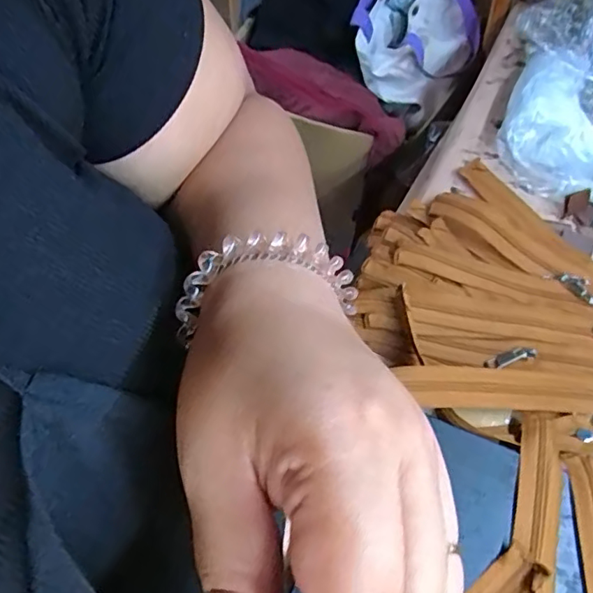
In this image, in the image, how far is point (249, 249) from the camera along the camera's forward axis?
21.2 cm

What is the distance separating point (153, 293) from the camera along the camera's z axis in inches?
8.46

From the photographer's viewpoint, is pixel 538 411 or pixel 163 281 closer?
pixel 163 281

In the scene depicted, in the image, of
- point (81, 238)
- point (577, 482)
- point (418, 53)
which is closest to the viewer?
point (81, 238)

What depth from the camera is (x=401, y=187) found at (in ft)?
2.433

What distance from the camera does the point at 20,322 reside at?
17.3 centimetres

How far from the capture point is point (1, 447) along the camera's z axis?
0.168 metres

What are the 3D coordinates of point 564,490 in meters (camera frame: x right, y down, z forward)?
(0.185, 0.134, 0.374)

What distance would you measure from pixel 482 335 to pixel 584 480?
12.8 cm

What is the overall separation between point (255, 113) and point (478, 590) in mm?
318

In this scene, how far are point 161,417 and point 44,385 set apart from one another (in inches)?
1.70

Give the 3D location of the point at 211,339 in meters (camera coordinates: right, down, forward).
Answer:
(-0.027, 0.014, 0.173)

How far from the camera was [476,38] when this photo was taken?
0.774 m

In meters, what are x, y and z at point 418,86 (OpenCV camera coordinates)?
(0.175, -0.299, 0.775)

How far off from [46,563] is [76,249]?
99mm

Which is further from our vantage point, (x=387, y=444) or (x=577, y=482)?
(x=577, y=482)

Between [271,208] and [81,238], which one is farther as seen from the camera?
[271,208]

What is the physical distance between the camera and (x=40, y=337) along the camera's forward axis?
0.176 metres

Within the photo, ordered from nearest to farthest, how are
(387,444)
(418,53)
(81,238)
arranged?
(387,444)
(81,238)
(418,53)

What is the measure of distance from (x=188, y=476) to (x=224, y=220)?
0.406 ft

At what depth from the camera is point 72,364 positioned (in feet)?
0.589

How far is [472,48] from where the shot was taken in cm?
77.8

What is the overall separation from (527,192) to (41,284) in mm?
483
